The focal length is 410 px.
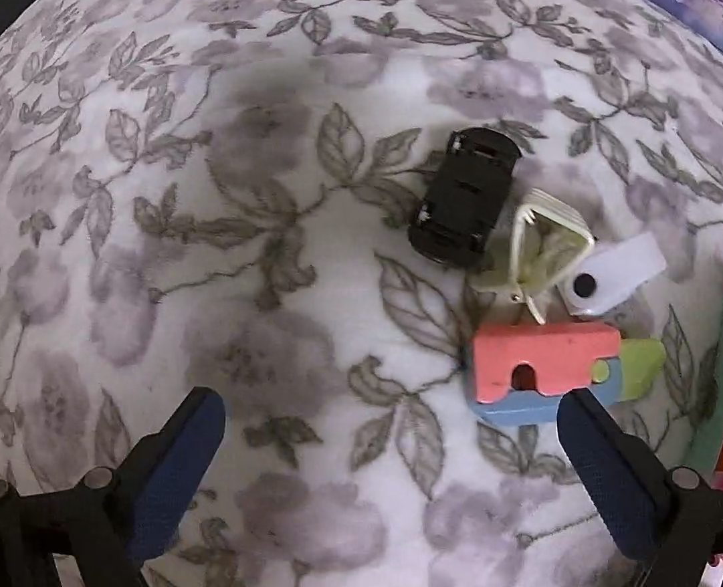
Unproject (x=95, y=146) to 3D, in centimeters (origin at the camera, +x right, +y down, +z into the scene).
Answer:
(-17.6, -9.3, 21.5)

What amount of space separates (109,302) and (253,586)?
0.514 ft

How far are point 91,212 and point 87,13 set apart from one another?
266 millimetres

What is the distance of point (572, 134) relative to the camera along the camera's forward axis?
202 mm

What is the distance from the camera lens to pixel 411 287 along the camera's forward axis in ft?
0.60

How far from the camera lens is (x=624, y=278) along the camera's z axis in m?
0.14

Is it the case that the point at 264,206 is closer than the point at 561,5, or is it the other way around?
the point at 264,206

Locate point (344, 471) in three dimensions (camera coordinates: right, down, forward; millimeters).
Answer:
(-8, 76, 163)

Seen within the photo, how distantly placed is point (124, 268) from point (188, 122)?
0.307 feet

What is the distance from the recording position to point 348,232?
19.1 centimetres

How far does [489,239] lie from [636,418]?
0.12 metres

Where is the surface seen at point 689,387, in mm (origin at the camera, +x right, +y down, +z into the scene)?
(172, 52, 162)

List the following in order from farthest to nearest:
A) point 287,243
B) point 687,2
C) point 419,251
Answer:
point 687,2 > point 287,243 > point 419,251

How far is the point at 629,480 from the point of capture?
0.07m

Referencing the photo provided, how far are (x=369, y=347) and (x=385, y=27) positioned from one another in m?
0.21

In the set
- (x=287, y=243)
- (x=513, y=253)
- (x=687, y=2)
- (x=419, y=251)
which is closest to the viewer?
(x=513, y=253)

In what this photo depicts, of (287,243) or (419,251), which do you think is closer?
(419,251)

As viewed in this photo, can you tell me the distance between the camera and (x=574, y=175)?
195mm

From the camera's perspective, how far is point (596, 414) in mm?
88

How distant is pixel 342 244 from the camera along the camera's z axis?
0.19 metres

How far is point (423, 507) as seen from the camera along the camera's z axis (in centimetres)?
15.8

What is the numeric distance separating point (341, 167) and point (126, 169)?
131 millimetres

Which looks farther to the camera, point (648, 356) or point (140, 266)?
point (140, 266)
